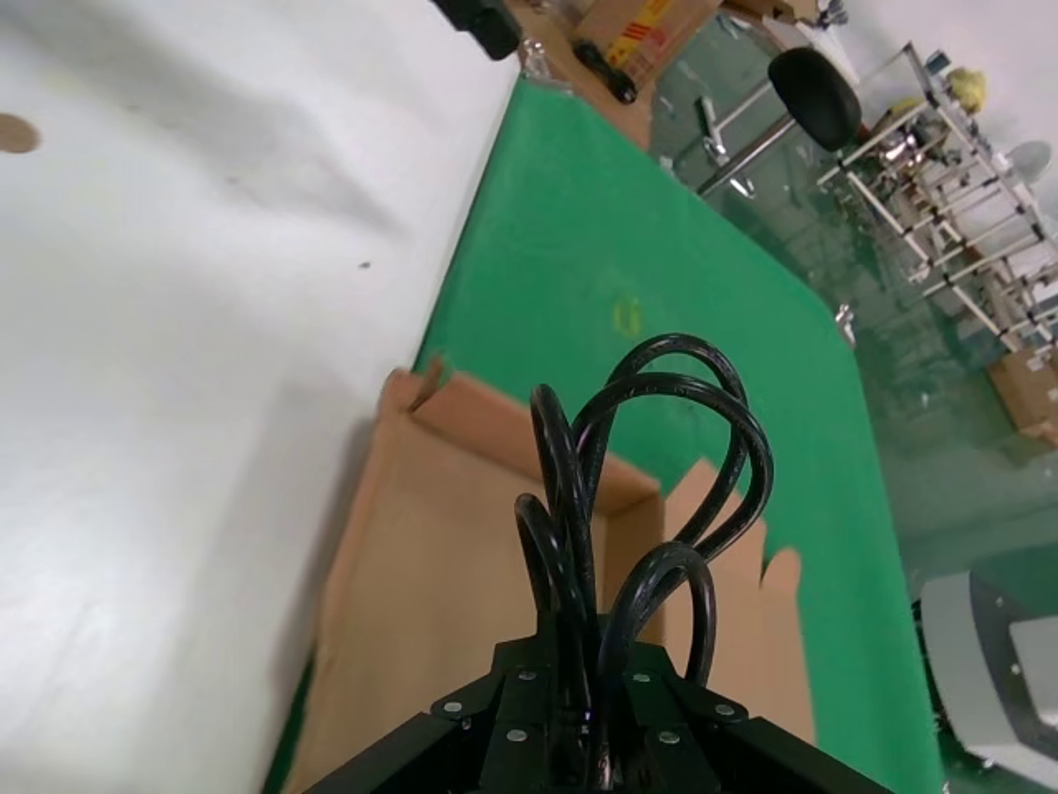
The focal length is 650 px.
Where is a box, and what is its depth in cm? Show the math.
Position in the image: (1022, 376)
Endpoints: (1023, 351), (1023, 434)
Size in the image = 434 - 351 = 83 px
True size ~ 58.0 cm
Depth = focal length * true size / size in the image = 650 * 58.0 / 83 = 454.2 cm
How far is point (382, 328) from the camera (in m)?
0.439
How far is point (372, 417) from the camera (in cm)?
40.2
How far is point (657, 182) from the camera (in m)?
0.778
